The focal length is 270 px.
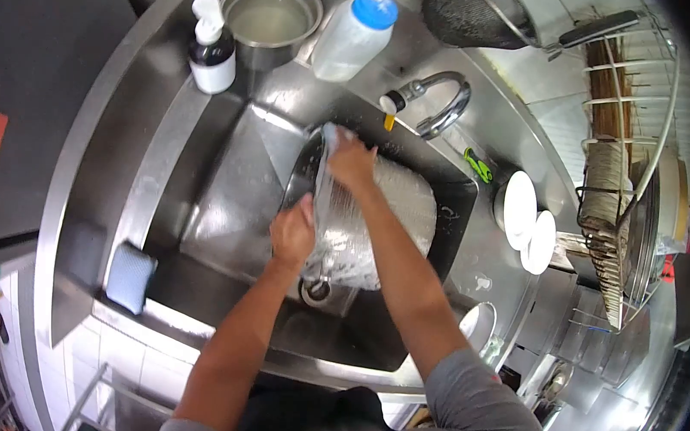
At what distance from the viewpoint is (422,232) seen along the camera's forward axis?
0.564m

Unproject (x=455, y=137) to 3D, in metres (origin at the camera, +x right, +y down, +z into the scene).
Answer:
(0.261, -0.183, 0.561)

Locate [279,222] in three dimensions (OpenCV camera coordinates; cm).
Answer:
(-11.1, 1.1, 44.1)

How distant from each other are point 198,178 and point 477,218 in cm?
76.0

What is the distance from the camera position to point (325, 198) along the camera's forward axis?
472mm

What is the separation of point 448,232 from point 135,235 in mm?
687

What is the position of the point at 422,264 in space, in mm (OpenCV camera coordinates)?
(114, 70, 371)

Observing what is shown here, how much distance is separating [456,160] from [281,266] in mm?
446

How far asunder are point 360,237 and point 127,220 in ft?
1.408

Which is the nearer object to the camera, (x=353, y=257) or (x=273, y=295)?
(x=273, y=295)

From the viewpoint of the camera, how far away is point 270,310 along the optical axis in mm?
373

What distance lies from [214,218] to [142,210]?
15.04 inches

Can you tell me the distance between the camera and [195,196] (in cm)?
67.2

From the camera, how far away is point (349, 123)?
615 millimetres

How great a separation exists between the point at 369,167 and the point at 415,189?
0.569ft

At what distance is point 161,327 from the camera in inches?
12.83

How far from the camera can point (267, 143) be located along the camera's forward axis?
2.501ft

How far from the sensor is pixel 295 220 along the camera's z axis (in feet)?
1.404

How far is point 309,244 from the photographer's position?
1.435 ft
